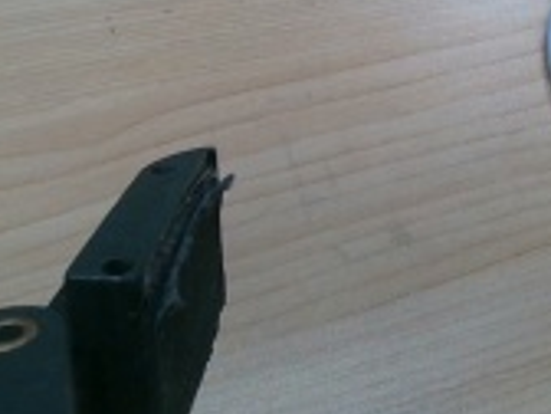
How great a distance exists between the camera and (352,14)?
0.227 metres

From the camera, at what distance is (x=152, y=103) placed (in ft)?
0.686

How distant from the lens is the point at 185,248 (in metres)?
0.085

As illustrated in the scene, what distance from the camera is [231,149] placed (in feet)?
0.651

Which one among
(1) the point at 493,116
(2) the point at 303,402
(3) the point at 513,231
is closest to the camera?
(2) the point at 303,402

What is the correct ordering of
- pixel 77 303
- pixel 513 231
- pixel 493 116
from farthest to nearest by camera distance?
pixel 493 116, pixel 513 231, pixel 77 303

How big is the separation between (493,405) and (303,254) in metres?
0.057

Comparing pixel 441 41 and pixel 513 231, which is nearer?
pixel 513 231

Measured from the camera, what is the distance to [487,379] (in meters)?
0.160

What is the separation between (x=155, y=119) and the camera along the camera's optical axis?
0.674ft

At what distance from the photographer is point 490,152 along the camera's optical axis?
0.640ft

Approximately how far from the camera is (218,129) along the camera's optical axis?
0.203 metres

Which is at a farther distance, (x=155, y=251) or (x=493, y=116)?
(x=493, y=116)

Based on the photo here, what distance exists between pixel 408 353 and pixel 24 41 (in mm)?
151

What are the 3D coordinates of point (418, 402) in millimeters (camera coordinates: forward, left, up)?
(158, -32, -43)

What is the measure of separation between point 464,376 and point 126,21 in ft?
0.490

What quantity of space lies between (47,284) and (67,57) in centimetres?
7.8

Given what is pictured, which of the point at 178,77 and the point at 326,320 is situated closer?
the point at 326,320

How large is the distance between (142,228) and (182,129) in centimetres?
12.5

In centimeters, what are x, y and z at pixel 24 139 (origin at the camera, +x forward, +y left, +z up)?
(20.3, 7.0, 1.9)

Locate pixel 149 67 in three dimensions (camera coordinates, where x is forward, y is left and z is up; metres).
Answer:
(0.217, 0.038, 0.042)

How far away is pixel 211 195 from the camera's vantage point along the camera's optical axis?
96 mm

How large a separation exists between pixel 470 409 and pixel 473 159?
0.228ft
